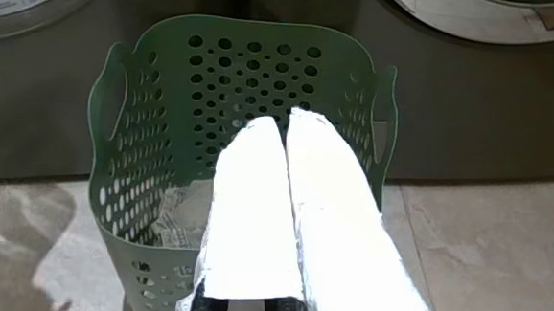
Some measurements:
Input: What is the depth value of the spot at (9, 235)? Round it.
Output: 94 centimeters
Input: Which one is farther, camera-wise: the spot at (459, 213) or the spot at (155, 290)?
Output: The spot at (459, 213)
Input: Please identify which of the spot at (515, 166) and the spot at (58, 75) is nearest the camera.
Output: The spot at (58, 75)
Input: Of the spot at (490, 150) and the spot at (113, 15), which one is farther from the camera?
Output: The spot at (490, 150)
